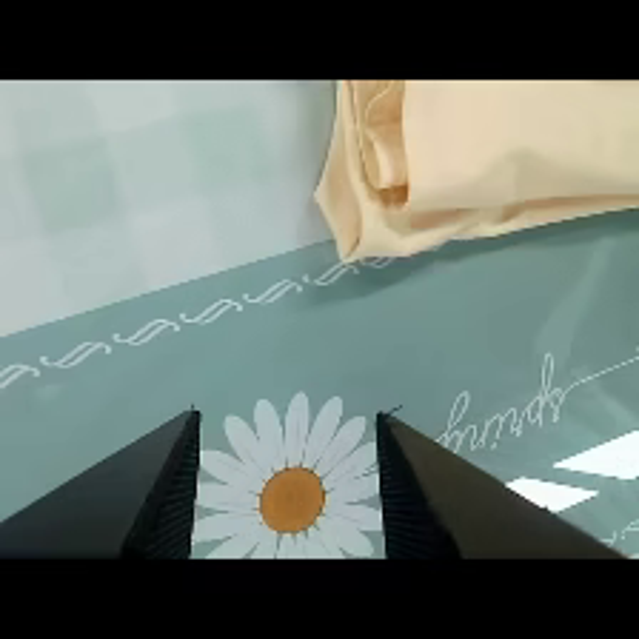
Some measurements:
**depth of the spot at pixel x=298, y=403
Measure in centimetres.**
37.3 centimetres

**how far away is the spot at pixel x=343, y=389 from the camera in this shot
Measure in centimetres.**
38.1 centimetres

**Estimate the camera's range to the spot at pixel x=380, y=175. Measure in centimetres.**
34.4 centimetres

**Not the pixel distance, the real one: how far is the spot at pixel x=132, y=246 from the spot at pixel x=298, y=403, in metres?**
0.120 metres

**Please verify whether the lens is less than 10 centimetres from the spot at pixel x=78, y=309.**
no

